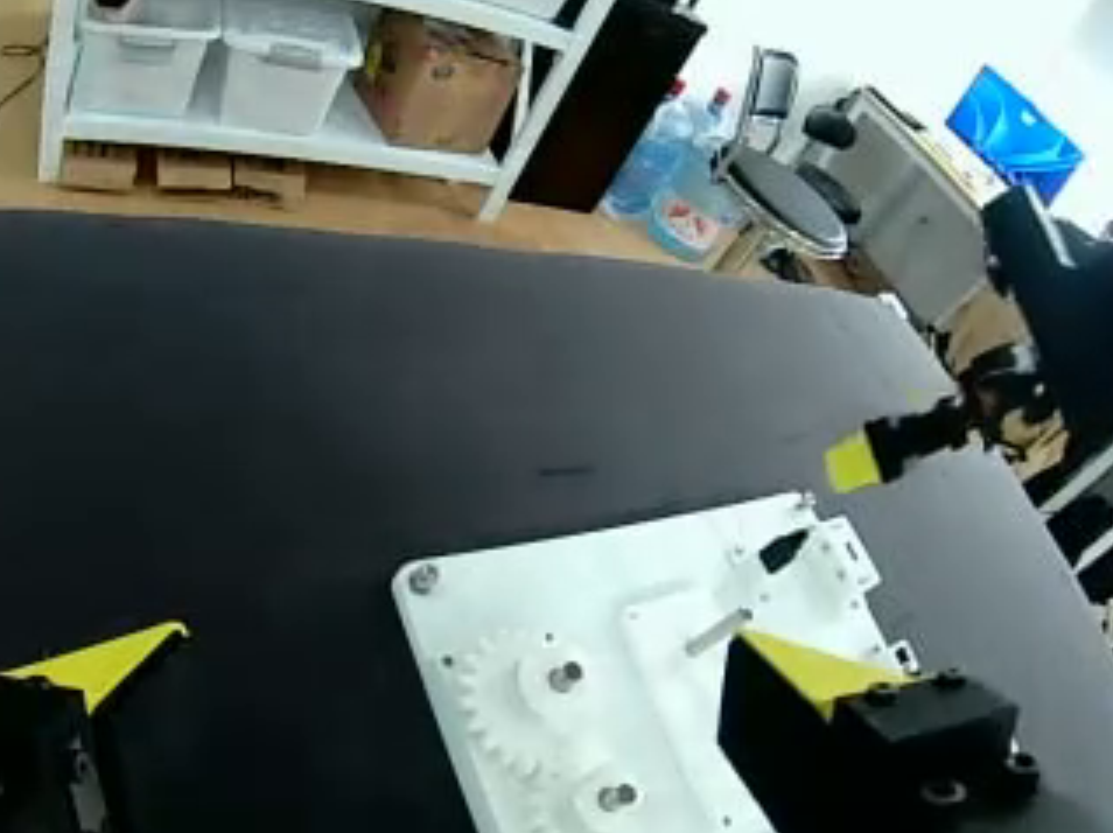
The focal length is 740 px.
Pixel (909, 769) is 21.8 cm above the work surface.
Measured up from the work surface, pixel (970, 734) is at 22.3 cm.
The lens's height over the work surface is 26.4 cm.
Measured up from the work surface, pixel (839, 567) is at 2.5 cm.
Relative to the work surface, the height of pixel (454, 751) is 0.0 cm.
